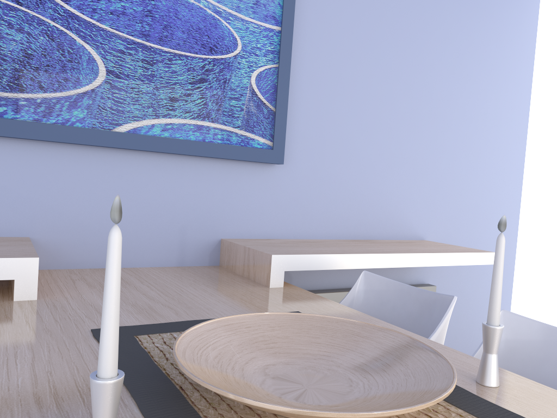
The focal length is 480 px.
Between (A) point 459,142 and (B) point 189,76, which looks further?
(A) point 459,142

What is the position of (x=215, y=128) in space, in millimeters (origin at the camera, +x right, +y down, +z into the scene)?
(-264, -340, 2031)

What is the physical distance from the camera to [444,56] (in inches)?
110

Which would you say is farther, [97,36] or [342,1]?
[342,1]

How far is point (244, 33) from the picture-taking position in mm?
2064

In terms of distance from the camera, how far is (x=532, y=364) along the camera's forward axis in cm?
129

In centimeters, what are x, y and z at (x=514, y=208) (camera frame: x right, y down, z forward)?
(158, -1, 322)

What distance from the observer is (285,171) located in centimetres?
230

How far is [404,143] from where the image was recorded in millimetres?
2676

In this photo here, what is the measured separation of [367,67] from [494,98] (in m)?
1.05

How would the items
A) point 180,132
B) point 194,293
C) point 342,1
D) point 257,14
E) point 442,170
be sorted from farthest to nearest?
point 442,170 > point 342,1 > point 257,14 > point 180,132 > point 194,293

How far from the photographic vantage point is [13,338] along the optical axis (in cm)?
105

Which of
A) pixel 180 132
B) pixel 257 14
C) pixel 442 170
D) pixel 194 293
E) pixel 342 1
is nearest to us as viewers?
pixel 194 293

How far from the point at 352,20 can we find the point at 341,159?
2.30 feet

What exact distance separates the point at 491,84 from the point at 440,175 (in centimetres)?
71

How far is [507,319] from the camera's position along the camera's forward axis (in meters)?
1.34

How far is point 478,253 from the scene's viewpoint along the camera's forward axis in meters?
2.36

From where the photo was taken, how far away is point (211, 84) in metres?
2.01

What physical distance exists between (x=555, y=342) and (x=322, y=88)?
1.54 meters

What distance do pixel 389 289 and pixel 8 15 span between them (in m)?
1.63

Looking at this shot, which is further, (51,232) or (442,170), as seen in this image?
(442,170)

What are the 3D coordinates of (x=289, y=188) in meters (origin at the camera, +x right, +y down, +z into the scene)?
(0.05, -0.10, 2.32)

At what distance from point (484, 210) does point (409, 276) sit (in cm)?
74
